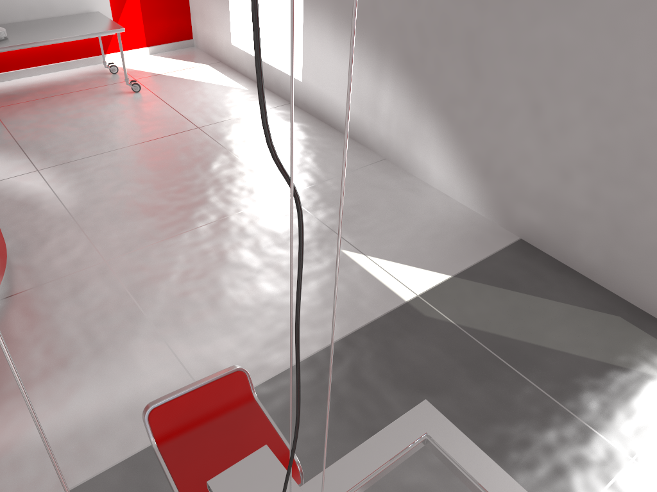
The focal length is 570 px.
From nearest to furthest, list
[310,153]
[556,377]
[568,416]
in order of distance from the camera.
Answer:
[568,416] → [556,377] → [310,153]

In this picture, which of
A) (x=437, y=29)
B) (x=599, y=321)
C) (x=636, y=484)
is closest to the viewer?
(x=636, y=484)

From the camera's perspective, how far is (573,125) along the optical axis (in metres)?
3.64

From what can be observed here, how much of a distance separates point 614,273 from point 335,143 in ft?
8.92

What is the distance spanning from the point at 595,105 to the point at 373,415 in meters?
2.30

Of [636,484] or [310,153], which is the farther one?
[310,153]

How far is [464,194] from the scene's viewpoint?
4.59m

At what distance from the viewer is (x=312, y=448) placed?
2795mm

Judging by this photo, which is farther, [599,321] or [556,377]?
[599,321]

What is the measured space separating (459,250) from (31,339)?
286cm

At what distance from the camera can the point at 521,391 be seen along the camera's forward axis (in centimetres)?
313

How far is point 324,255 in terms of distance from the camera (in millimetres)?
4026

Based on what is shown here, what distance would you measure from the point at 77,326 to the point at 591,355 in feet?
10.0

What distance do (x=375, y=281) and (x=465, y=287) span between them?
602mm

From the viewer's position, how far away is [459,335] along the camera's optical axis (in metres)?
3.46

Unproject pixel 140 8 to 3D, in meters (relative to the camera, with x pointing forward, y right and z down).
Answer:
(6.81, -2.25, -2.85)

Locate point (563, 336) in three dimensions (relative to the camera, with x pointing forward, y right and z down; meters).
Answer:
(3.49, 1.44, 0.56)

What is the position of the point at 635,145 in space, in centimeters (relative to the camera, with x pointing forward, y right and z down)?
(337, 182, -60)

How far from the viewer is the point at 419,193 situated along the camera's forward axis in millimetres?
4751

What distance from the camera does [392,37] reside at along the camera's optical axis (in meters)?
4.61

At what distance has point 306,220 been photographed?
4367 mm

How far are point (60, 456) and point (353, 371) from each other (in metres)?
1.52
